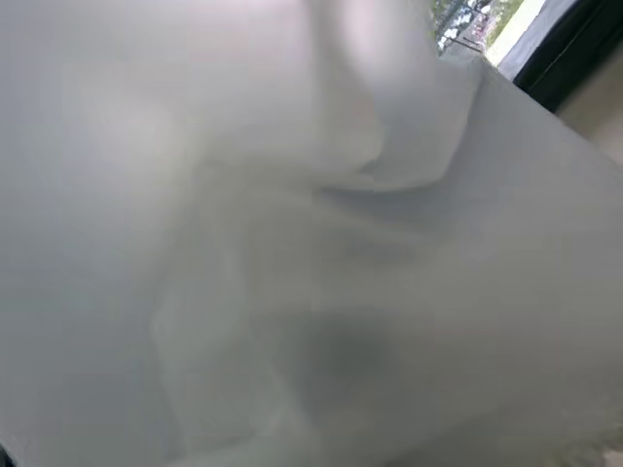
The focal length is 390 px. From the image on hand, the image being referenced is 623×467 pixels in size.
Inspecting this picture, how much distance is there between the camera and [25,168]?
0.520 ft

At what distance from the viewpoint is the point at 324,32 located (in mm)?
168

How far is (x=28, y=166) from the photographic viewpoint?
0.159m

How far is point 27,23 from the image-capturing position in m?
0.156
